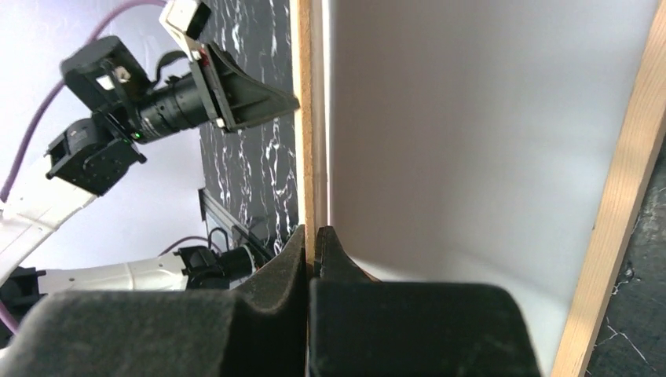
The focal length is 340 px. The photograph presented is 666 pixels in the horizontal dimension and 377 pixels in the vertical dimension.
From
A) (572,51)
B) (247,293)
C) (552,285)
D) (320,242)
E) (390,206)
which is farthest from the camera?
(390,206)

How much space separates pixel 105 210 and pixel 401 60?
78.0 cm

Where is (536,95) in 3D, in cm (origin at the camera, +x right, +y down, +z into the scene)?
(12.8, -6.1, 21.2)

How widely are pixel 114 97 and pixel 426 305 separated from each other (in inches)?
16.78

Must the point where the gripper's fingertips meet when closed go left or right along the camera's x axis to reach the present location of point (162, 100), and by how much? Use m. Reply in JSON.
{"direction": "left", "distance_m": 0.186}

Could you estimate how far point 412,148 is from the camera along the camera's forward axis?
0.284 metres

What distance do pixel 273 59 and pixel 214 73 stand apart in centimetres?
12.3

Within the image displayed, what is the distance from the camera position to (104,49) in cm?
34.9

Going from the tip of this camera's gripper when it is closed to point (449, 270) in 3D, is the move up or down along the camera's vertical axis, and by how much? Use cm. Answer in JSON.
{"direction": "down", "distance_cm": 4.8}

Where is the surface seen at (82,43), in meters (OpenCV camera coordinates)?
(-0.487, -0.287, 0.652)

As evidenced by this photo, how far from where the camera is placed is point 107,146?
382mm

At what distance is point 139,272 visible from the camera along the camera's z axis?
0.540 metres

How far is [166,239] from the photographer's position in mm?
888

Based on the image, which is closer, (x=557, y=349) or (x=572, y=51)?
(x=572, y=51)

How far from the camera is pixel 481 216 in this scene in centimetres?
25.3

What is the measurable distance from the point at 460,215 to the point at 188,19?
13.57 inches

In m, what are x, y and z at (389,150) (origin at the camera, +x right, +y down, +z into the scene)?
(0.050, -0.037, 0.301)

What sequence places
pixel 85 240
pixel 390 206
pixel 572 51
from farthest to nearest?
pixel 85 240 > pixel 390 206 > pixel 572 51

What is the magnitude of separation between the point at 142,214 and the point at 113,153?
0.502 m

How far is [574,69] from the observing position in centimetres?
19.5

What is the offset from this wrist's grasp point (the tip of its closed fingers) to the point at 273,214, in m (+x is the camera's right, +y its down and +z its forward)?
(-0.094, 0.020, 0.428)

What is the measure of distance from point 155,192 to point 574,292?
2.806ft

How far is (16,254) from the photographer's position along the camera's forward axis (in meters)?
0.395

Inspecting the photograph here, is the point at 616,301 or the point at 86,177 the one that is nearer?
the point at 616,301

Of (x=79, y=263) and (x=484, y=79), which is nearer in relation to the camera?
(x=484, y=79)

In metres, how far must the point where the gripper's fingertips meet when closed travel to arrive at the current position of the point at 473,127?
0.158

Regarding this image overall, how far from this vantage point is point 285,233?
0.556 metres
